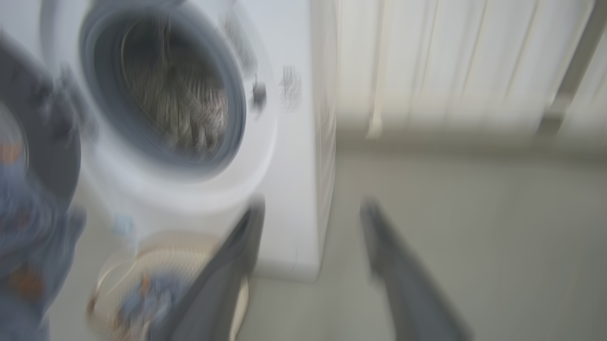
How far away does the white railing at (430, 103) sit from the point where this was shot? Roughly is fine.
approximately 1.11 m
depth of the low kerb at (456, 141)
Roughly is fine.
approximately 1.06 m
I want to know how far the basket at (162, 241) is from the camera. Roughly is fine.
approximately 0.57 m
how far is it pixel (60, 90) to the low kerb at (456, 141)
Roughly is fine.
approximately 1.28 m
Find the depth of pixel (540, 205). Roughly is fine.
approximately 0.77 m
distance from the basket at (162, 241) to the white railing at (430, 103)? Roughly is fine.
approximately 1.17 m
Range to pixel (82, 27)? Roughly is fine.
approximately 0.38 m
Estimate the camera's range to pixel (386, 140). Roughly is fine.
approximately 1.11 m
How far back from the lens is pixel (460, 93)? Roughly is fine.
approximately 1.08 m
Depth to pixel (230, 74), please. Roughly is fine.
approximately 0.38 m
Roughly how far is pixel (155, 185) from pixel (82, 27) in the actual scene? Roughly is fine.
approximately 0.32 m
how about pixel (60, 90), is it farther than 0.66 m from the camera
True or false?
false
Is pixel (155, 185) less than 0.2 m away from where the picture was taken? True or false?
false
